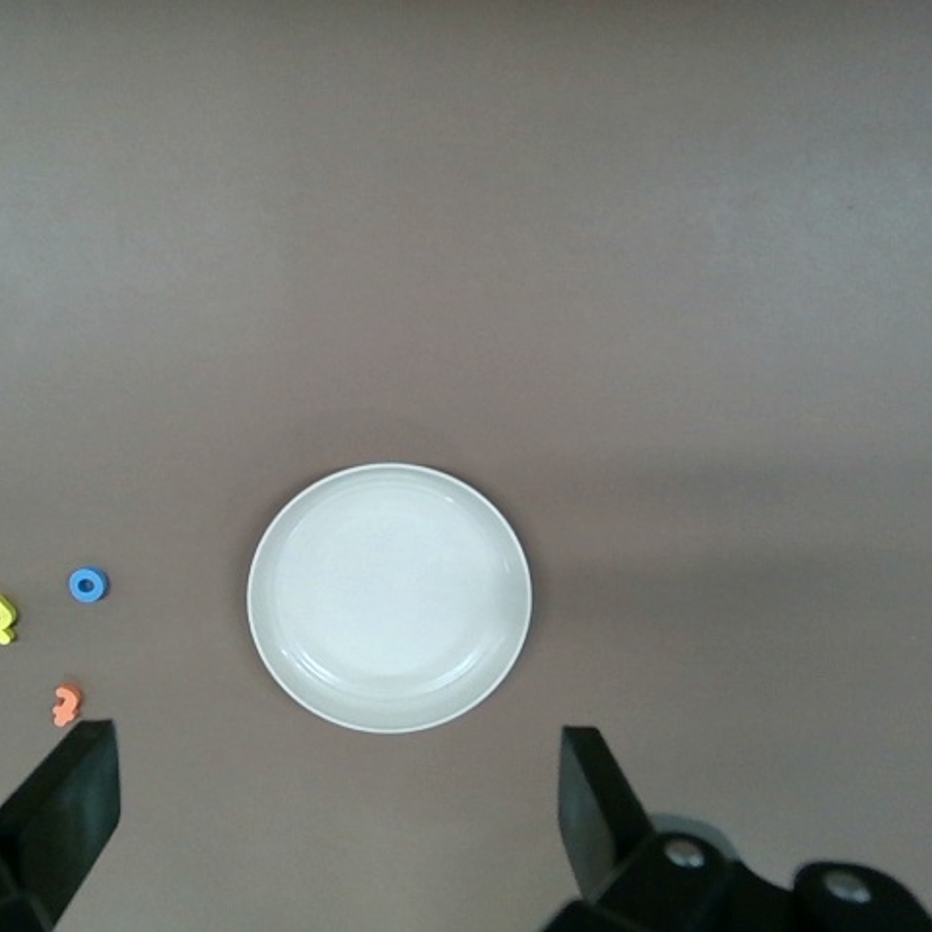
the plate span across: 8 in
